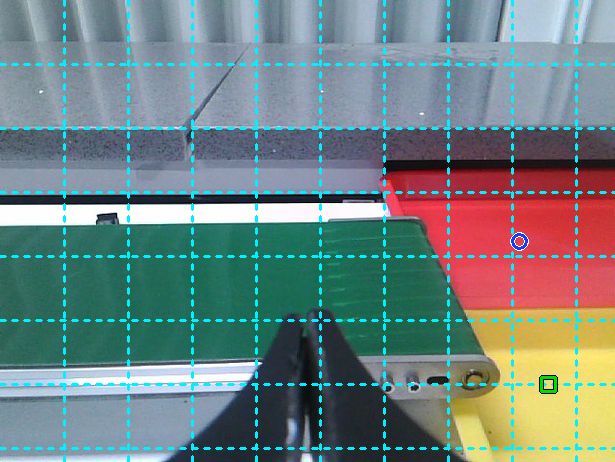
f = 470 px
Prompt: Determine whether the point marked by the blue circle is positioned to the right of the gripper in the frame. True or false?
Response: True.

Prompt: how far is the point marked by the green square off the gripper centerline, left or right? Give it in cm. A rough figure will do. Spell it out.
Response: Sixteen centimetres right.

